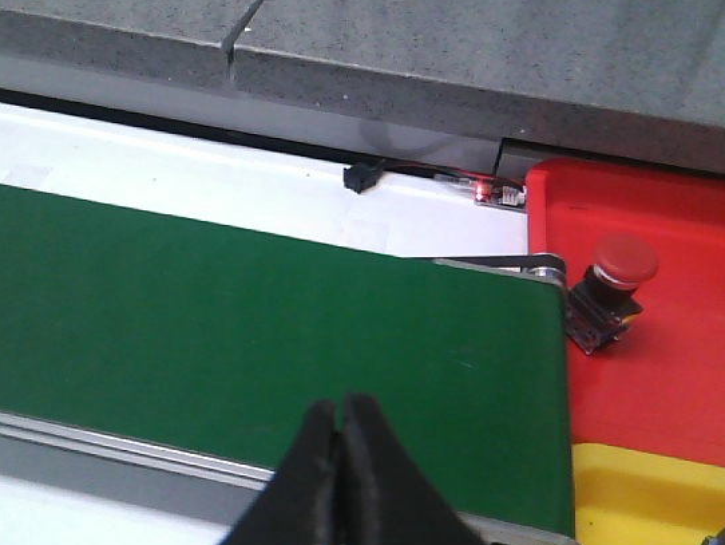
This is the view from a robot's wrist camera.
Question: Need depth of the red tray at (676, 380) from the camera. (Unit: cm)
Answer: 43

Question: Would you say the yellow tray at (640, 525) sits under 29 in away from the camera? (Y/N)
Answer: Y

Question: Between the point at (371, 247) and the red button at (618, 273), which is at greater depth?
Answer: point at (371, 247)

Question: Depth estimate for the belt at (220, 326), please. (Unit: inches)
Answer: 14

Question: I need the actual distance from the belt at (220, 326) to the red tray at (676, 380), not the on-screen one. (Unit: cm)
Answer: 29

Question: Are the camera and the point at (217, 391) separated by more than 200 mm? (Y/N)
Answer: Y

